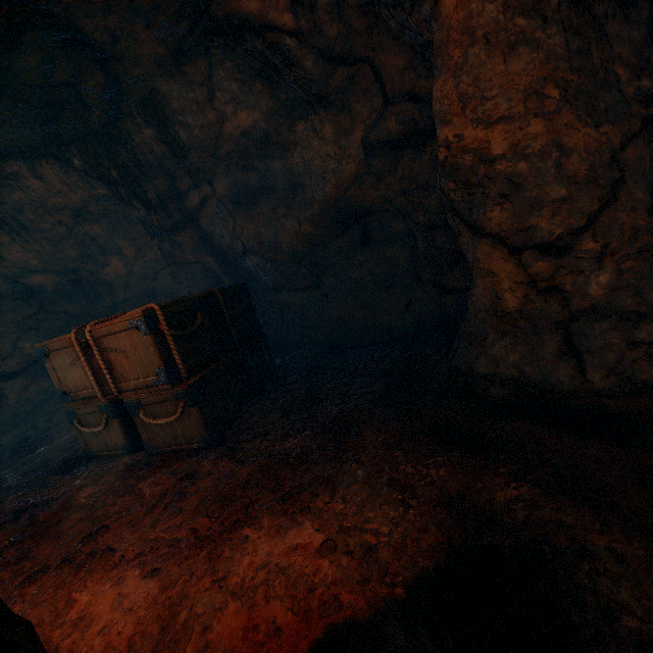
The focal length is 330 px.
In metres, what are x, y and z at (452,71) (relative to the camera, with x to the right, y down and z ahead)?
(1.09, -2.21, 2.83)

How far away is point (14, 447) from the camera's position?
6449 mm

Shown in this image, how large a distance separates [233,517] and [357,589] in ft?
3.93

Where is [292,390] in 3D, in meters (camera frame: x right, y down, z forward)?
(-0.48, 0.90, 4.60)

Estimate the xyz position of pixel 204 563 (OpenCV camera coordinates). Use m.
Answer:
(-0.80, 1.56, 2.15)

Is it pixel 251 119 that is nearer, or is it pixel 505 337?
pixel 505 337

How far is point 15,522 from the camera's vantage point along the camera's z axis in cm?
326

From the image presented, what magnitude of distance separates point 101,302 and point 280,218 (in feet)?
18.2

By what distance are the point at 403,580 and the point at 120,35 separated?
6469 millimetres

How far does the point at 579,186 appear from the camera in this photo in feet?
8.61

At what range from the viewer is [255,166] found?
22.2 ft

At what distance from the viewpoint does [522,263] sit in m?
2.79

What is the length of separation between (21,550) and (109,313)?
6.67 meters

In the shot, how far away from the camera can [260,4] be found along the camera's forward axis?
13.2 feet

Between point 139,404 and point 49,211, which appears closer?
point 139,404

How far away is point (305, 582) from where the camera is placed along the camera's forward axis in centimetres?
180

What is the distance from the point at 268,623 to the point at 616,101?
4.43 meters

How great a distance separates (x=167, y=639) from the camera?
1737 mm

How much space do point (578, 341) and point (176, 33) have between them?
6128 mm

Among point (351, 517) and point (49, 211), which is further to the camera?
point (49, 211)

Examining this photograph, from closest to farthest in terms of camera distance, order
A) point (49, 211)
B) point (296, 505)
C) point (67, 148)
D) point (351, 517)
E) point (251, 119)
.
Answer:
point (351, 517) < point (296, 505) < point (251, 119) < point (67, 148) < point (49, 211)

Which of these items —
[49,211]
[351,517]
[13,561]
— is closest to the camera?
[351,517]

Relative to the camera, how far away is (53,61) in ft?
14.1
